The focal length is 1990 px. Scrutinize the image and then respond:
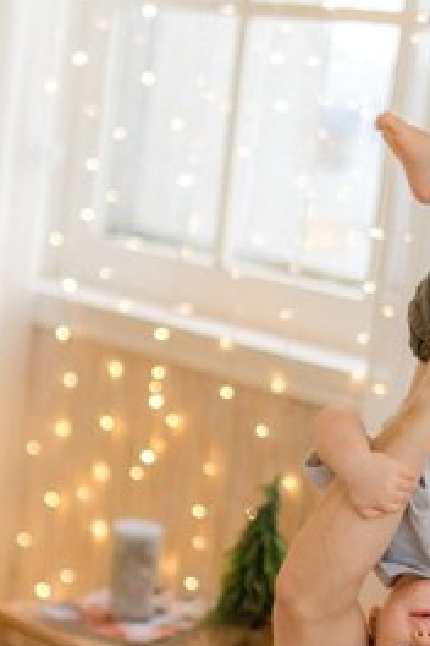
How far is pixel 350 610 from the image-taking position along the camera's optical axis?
208cm

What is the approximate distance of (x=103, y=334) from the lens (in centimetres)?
362

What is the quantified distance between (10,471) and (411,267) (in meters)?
1.18

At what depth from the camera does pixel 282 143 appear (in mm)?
3380

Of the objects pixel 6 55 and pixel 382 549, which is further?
pixel 6 55

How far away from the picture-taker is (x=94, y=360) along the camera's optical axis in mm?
3665

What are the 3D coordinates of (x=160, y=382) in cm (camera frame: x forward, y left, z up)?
(353, 10, -11)

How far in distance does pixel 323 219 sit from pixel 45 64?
668mm

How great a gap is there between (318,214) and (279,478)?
513 millimetres

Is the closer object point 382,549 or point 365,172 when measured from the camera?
point 382,549

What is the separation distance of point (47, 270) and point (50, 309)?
0.38 ft

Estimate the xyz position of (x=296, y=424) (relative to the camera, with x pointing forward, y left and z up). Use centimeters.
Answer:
(327, -13, -17)

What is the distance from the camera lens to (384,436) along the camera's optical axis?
6.68 feet

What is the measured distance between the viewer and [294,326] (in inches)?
132

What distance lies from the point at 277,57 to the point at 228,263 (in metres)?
0.36

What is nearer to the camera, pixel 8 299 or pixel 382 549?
pixel 382 549

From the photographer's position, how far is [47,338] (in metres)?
3.75

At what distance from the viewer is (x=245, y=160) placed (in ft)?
11.3

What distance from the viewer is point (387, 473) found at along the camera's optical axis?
6.49ft

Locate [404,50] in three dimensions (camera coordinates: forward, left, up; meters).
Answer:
(3.05, -0.29, 0.41)

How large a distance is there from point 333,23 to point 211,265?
19.3 inches

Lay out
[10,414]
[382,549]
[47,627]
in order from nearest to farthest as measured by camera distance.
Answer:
[382,549] < [47,627] < [10,414]

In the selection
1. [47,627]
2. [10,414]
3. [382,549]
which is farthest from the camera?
[10,414]
